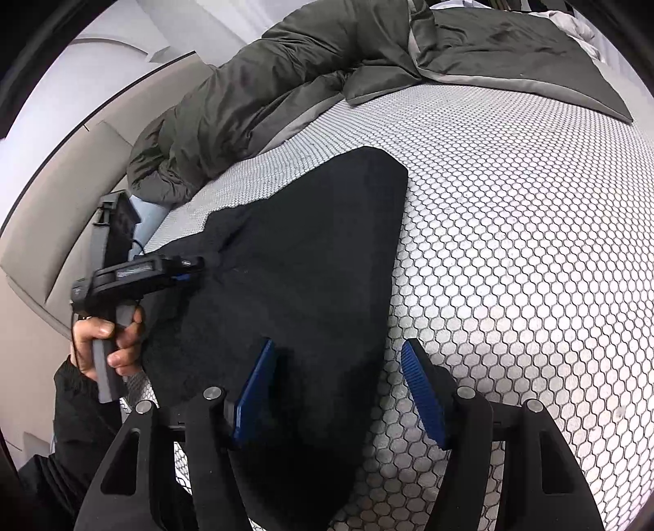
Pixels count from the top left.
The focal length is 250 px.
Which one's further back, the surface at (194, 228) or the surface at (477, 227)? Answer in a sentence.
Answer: Of the pair the surface at (194, 228) and the surface at (477, 227), the one farther out is the surface at (194, 228).
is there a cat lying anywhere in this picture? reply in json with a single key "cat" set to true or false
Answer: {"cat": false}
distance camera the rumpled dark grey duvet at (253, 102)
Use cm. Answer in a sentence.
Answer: In camera coordinates, the rumpled dark grey duvet at (253, 102) has a depth of 53.0 centimetres.
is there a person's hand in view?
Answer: yes, there's a hand on the left side.
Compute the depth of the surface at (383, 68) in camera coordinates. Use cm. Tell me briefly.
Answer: The surface at (383, 68) sits 45.3 centimetres from the camera.
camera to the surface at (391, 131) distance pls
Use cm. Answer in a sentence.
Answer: The camera sees the surface at (391, 131) at a depth of 32.1 centimetres.
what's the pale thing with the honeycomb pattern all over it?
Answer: a bed sheet or mattress cover
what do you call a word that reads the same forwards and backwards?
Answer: a palindrome
